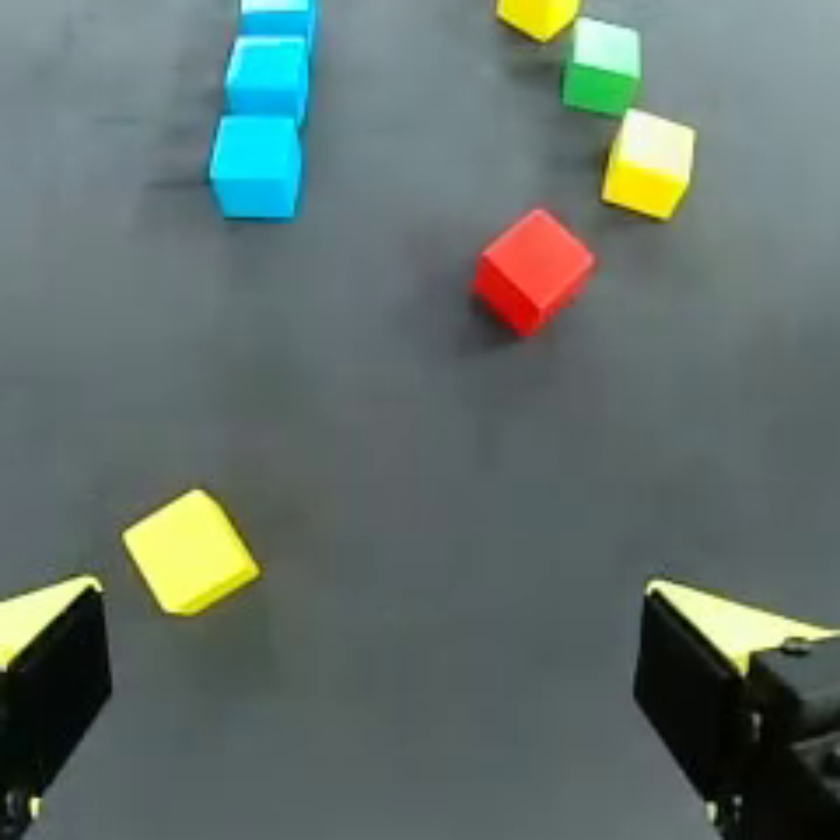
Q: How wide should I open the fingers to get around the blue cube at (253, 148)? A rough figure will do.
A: 0.04 m
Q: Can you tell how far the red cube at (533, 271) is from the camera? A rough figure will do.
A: 0.26 m
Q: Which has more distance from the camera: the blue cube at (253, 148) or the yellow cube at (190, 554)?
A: the blue cube
